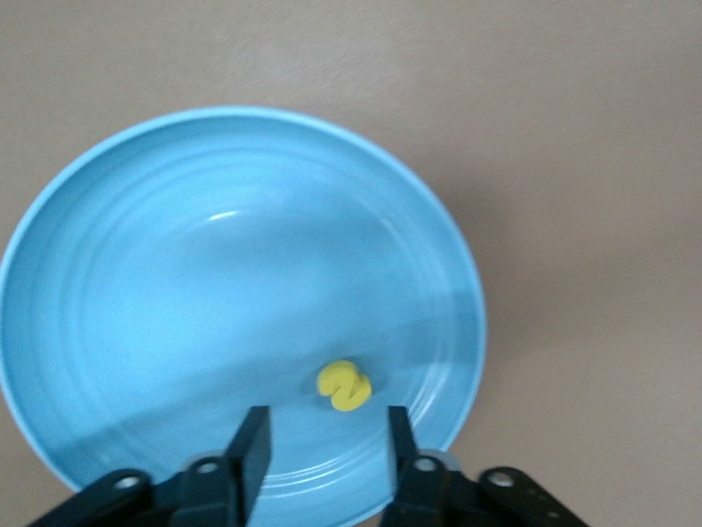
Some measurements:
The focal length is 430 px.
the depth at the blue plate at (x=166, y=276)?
About 181 millimetres

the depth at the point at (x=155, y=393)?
About 191 millimetres

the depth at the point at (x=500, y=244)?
About 200 millimetres

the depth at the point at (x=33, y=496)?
About 207 millimetres

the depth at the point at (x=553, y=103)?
About 187 millimetres

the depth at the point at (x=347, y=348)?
About 196 millimetres

